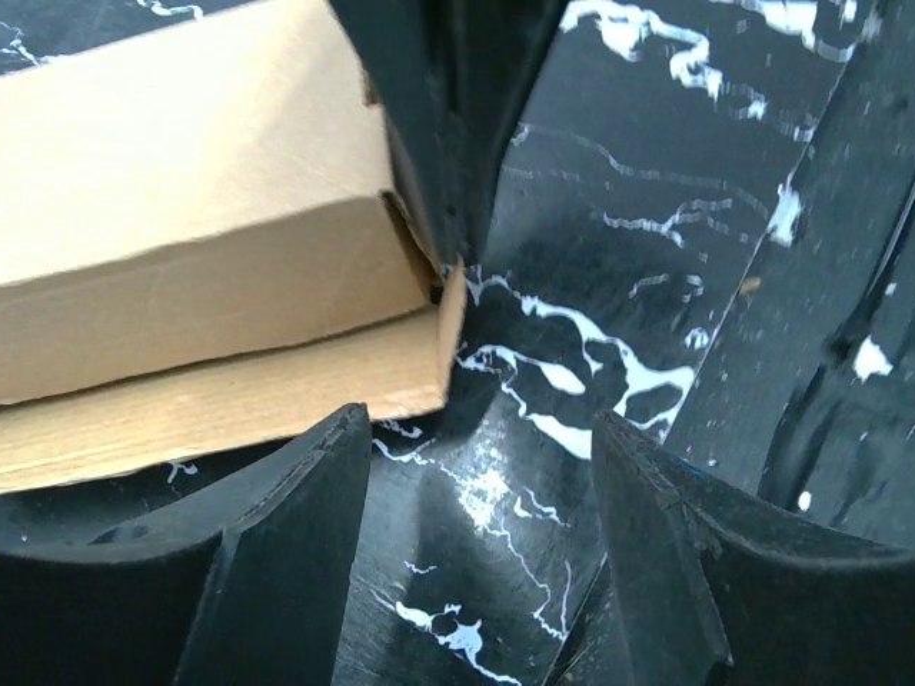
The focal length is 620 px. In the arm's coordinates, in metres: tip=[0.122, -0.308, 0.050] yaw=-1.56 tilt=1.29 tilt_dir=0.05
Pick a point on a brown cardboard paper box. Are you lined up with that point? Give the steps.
Brown cardboard paper box: at (165, 277)
Where the gripper would land, going straight down: (501, 459)
Error right in the image ≈ -0.086 m
Error up in the image ≈ 0.041 m
Image right, in the arm's axes = (cos(yaw), sin(yaw)) = (cos(-1.56), sin(-1.56)) = (0.011, -1.000)
Image up, in the arm's axes = (-sin(yaw), cos(yaw)) = (1.000, 0.011)
Move = error right · image right + error up · image up = -0.086 · (0.011, -1.000) + 0.041 · (1.000, 0.011) = (0.040, 0.086) m
Target = tip + move = (0.122, -0.308) + (0.040, 0.086) = (0.162, -0.222) m
Length of the move = √(0.040² + 0.086²) = 0.095 m
Lined up (within 0.02 m)? 0.095 ≥ 0.02, so no
